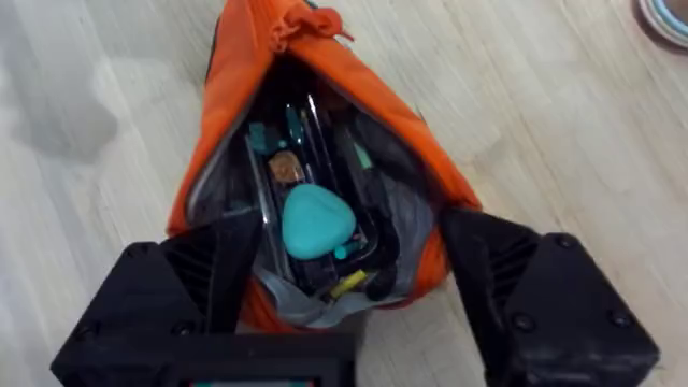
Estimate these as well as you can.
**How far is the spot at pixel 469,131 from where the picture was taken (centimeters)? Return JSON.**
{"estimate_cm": 27.9}

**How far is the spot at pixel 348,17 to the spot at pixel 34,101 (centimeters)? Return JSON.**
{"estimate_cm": 22.8}

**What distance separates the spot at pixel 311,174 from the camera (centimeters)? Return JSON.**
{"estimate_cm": 23.3}

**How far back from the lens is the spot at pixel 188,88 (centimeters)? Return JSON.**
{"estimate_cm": 27.8}

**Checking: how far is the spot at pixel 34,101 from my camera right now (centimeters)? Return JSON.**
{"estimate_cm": 27.2}

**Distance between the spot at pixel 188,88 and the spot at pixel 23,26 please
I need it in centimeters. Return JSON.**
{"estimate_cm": 12.9}

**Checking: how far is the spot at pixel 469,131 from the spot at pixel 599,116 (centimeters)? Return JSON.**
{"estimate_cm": 9.7}

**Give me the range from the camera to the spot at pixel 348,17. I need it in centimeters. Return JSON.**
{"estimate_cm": 29.2}

